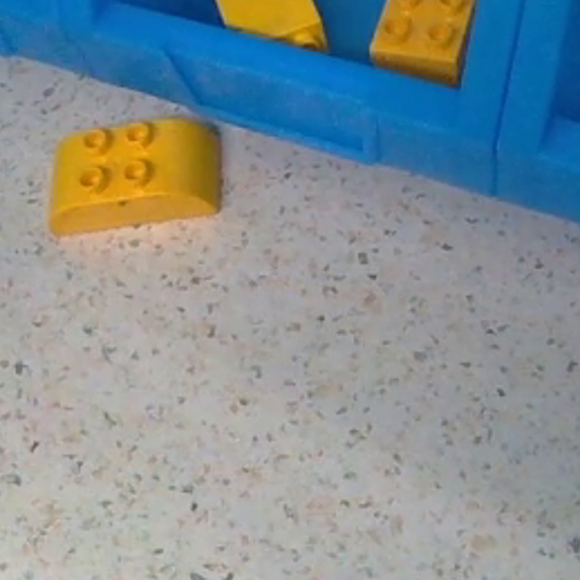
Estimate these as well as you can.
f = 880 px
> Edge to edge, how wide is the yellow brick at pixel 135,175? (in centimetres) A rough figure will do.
4 centimetres
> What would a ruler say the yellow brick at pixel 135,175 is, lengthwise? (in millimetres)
60 millimetres
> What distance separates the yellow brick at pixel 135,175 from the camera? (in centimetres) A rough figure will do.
31 centimetres
